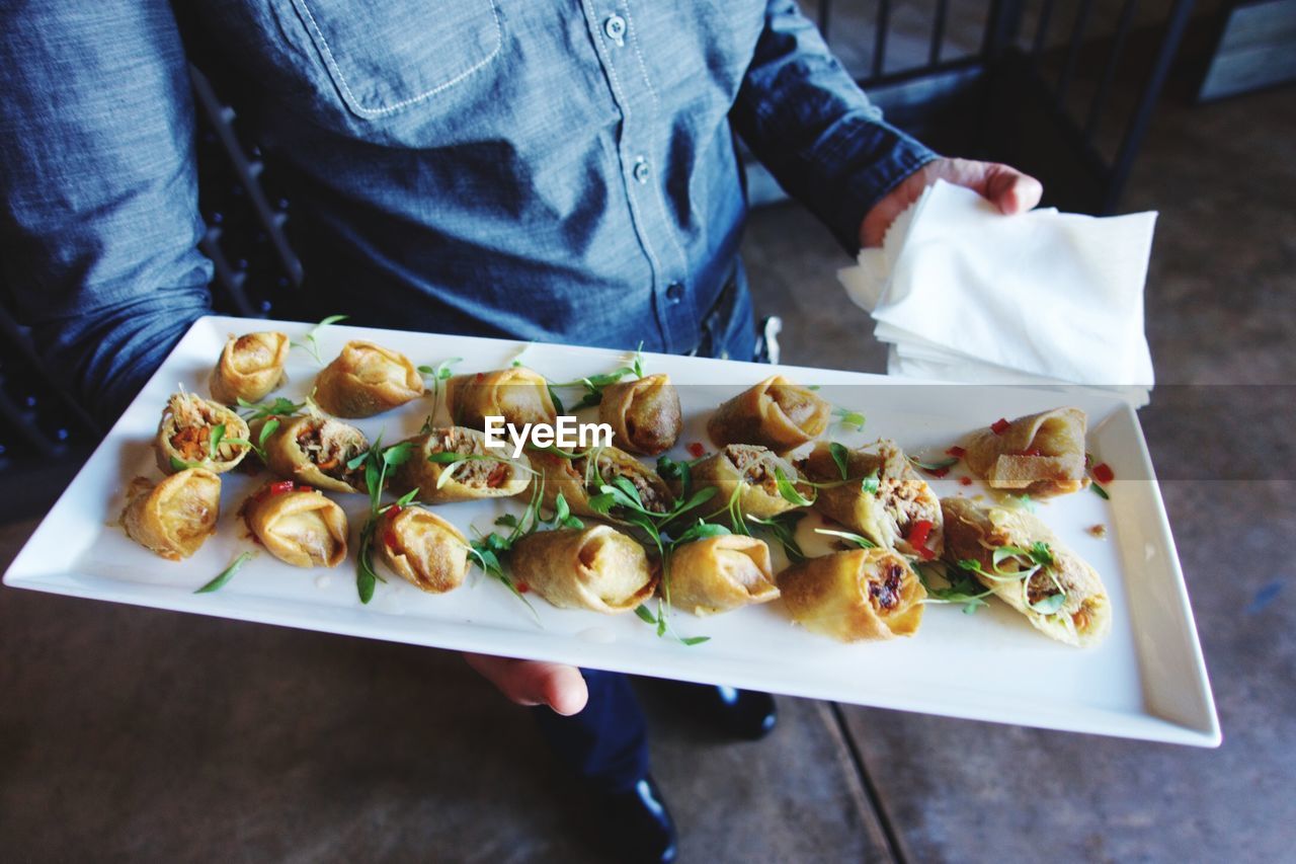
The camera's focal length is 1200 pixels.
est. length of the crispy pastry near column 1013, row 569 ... 2.7 in
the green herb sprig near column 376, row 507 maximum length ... 2.4 in
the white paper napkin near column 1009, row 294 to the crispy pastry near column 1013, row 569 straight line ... 5.0 in
